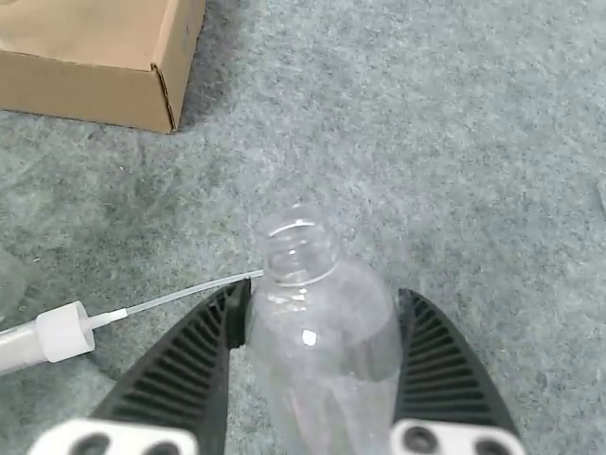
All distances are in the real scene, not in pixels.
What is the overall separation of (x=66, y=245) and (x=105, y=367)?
6.3 cm

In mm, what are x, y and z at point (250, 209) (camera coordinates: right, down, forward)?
(-34, -10, 231)

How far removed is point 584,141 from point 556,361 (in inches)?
5.88

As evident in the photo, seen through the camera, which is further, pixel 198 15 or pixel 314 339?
pixel 198 15

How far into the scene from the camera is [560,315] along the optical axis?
23.9 cm

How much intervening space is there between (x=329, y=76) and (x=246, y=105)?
2.24 inches

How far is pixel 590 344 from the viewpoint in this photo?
236 mm

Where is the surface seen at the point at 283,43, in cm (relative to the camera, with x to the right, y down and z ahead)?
(-1.9, -11.8, 27.3)

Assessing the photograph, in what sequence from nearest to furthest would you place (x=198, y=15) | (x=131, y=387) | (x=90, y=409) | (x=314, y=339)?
(x=131, y=387), (x=314, y=339), (x=90, y=409), (x=198, y=15)

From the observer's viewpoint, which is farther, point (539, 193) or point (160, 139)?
point (539, 193)

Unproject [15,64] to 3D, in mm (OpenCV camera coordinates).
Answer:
(-133, -73, 190)

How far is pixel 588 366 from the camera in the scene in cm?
23.2

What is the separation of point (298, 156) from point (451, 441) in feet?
0.632

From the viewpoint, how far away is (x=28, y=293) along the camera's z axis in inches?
7.87

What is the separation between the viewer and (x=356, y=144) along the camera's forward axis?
0.255m

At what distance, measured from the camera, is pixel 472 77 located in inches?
11.34

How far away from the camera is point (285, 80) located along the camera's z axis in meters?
0.263

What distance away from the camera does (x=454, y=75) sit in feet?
0.939

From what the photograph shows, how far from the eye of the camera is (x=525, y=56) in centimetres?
30.3

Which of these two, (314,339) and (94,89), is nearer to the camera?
(314,339)

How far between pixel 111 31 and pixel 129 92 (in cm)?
8.2

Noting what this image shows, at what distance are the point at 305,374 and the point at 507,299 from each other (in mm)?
152

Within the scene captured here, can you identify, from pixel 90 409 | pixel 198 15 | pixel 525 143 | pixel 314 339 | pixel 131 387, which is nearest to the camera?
pixel 131 387
